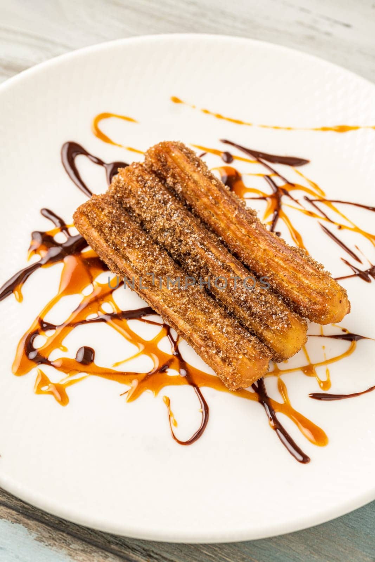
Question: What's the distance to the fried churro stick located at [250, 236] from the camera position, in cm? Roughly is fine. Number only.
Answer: 37

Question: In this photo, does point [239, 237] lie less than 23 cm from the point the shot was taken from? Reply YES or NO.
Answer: NO

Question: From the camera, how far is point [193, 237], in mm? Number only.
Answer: 369

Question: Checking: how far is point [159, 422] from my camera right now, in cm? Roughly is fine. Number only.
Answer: 35

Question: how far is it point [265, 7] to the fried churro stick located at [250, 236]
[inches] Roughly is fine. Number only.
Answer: 8

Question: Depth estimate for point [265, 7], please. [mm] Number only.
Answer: 493

